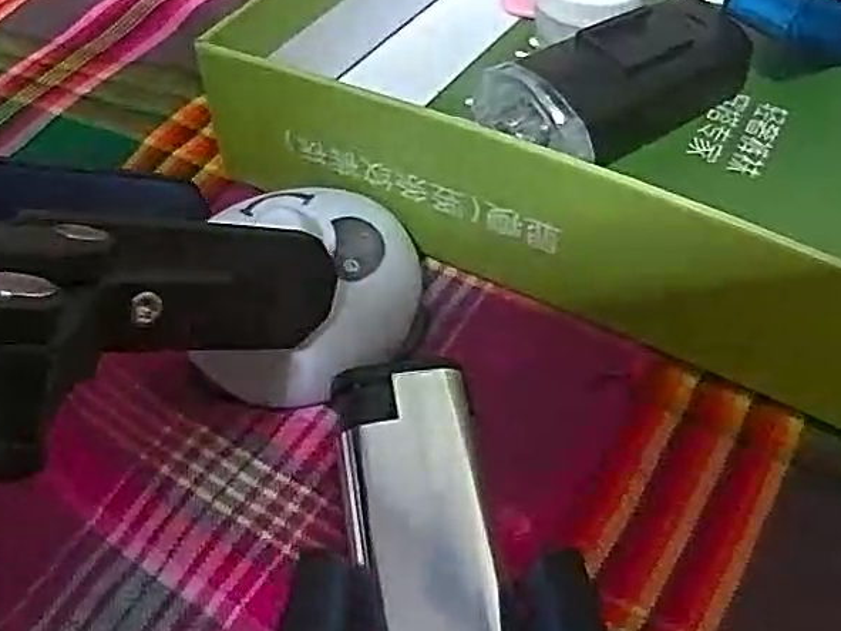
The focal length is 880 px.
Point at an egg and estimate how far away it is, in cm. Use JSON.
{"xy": [346, 271], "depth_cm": 14.6}
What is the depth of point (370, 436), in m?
0.13
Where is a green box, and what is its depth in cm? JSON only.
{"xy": [723, 314], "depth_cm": 13.6}
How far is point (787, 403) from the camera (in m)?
0.14
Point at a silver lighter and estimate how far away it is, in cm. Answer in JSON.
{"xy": [438, 613], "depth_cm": 11.1}
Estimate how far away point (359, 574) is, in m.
0.11
